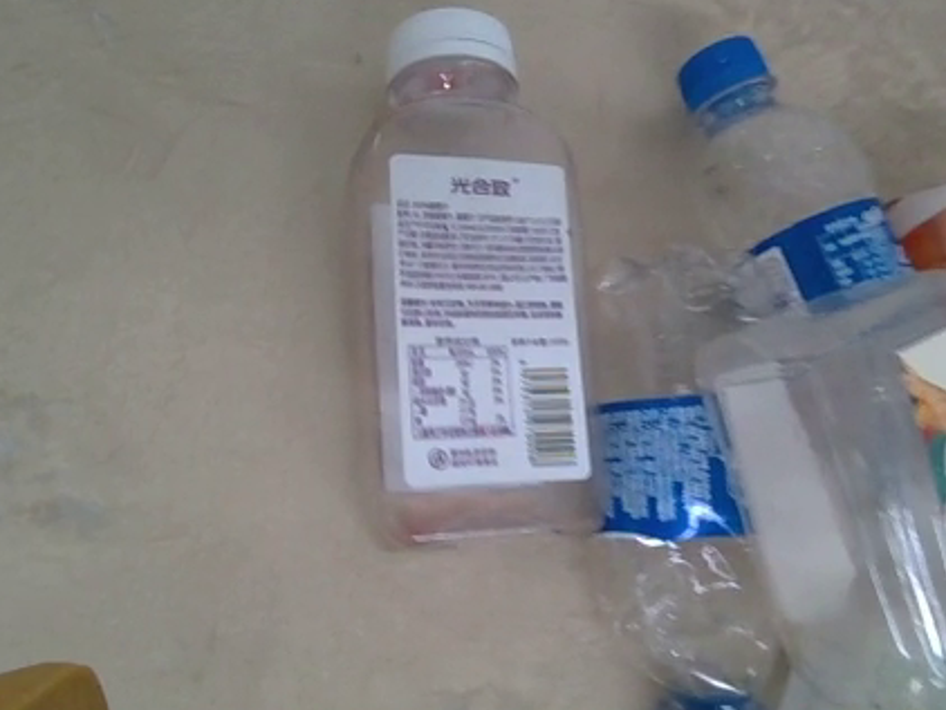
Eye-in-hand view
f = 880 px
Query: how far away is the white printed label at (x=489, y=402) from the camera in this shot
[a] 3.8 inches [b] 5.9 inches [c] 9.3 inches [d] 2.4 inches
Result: c
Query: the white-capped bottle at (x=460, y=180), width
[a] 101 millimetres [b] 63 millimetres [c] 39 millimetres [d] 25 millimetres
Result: b
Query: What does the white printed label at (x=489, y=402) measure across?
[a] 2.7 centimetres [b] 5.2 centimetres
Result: b
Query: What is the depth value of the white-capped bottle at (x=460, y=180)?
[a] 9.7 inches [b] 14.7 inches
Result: a
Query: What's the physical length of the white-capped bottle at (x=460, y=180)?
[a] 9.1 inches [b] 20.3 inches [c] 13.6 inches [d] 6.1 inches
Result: d
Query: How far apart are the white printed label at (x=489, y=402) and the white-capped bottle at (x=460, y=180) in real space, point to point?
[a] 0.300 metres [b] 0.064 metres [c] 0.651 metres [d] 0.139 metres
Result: b
